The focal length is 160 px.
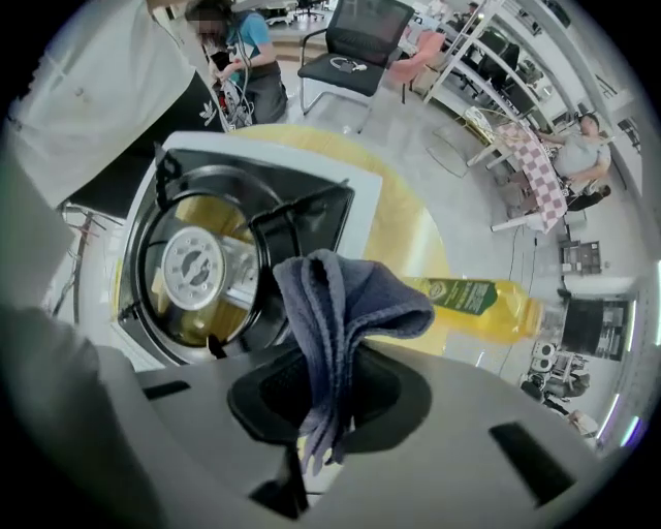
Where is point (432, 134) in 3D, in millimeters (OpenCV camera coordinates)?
(1021, -1276, 1161)

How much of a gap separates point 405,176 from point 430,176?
270 millimetres

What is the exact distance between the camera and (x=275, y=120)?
0.95 metres

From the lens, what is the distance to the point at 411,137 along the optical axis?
1118 millimetres

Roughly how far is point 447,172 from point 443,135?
0.53 meters

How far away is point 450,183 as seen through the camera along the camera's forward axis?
1.13m

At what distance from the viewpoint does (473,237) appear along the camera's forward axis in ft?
3.67

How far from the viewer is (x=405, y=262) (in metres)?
0.22

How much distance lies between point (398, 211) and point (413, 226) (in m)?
0.04

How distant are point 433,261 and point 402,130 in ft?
5.14

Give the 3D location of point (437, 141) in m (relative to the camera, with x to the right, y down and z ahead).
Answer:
(1.066, -1.204, 1.160)

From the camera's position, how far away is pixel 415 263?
8.72 inches

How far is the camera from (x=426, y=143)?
113.6cm

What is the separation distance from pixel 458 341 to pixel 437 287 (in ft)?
4.69

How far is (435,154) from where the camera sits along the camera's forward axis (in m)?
1.14

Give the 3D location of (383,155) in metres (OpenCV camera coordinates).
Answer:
(0.409, -0.825, 1.058)

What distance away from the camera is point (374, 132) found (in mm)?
1071

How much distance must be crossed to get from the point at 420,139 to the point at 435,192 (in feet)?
1.88
